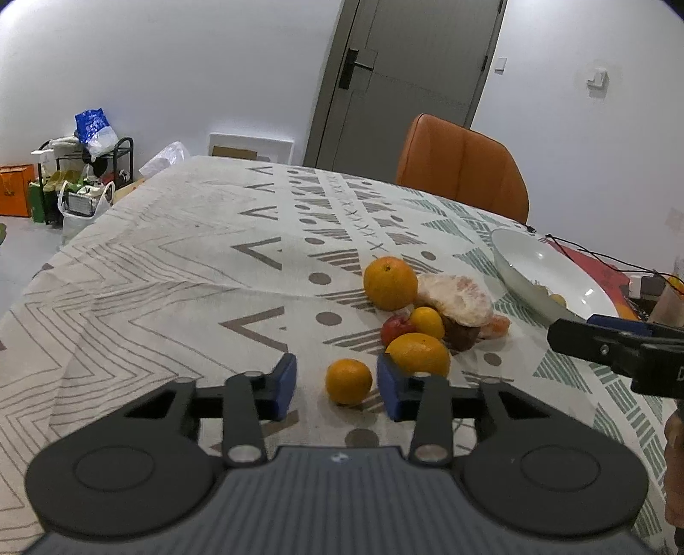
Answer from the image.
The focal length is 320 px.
Query: Tell me if point (x=444, y=211) is nearer to the camera than 11 inches. Write 1 for yes and 0 for no.
Result: 0
Query: How far into the scene is point (x=284, y=97), counting from the camera?
Result: I'd say 55.8 inches.
Query: How far does point (x=460, y=305) lie from the point of view of this shot?
Result: 8.6 inches or so.
Query: Has point (x=408, y=16) got more than 20 inches of space between it and the camera? Write 1 for yes and 0 for no.
Result: 1
Query: Estimate the camera's range to point (x=367, y=53).
Result: That's 52.0 inches.
Query: camera to point (x=186, y=123) distance pls
Result: Its depth is about 55.0 inches.
Query: Determine the distance from point (x=460, y=305) to point (x=186, y=123).
Result: Looks like 67.9 inches.
Query: How far would I have to move to get from point (x=444, y=211) to point (x=308, y=412) in a straight line?
Result: Close to 16.6 inches.
